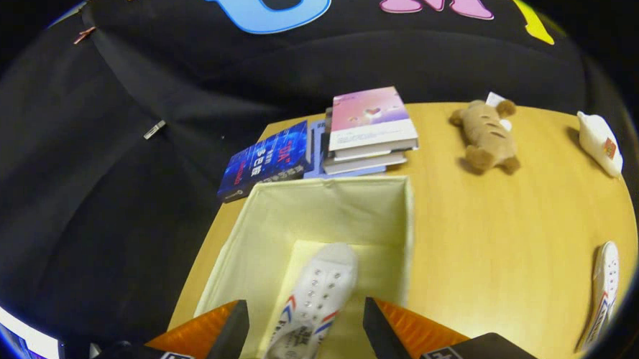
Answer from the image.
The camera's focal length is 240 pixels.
I'd like to know which is nearer the camera: the cream fabric storage box seen at (244, 247) or the brown plush bear seen at (486, 137). Answer: the cream fabric storage box
How far into the scene is the dark blue book seen at (267, 160), counting from the camera? Answer: 22.5 inches
is the spot at (480, 320) further away than 20 inches from cam
Reply YES or NO. Answer: NO
The brown plush bear seen at (486, 137) to the dark blue book seen at (267, 160), how far? Answer: 19.6 inches
Give me the depth of the spot at (154, 183). Answer: 30.1 inches
If I'm looking through this camera, how far away is the spot at (388, 323)? Answer: 3.9 inches
Roughly how far is the spot at (226, 64) from the cream fabric storage box seen at (244, 247) in the actual scene? Answer: 28.3 inches
How much extra depth does the spot at (226, 64) have over the spot at (320, 156)? Answer: 6.1 inches
